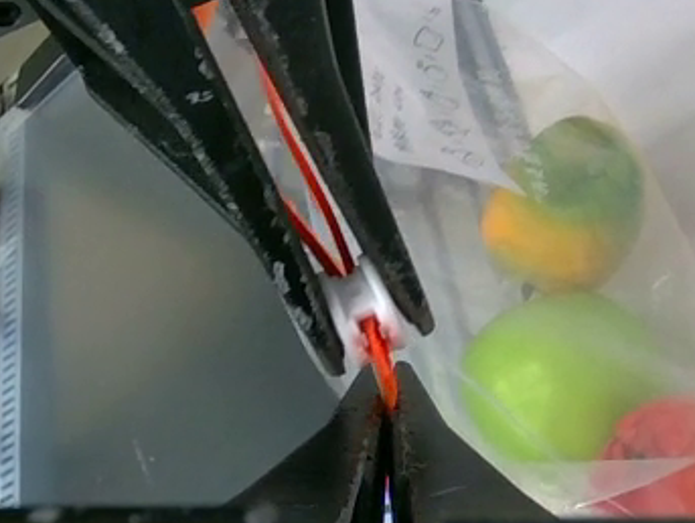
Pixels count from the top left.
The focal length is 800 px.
(1) closer to camera: point <621, 449> or point <592, 100>? Tell me briefly.
Solution: Point <621, 449> is nearer.
(2) closer to camera: point <325, 167> or point <116, 347>? Tell me briefly.
Solution: Point <325, 167> is nearer.
(3) closer to camera: point <612, 112> or point <165, 73>? Tell me briefly.
Solution: Point <165, 73> is nearer.
(4) Report the depth value at point <5, 197>. (in cm) A rough figure will do. Tell me briefly.
Solution: 71 centimeters, roughly.
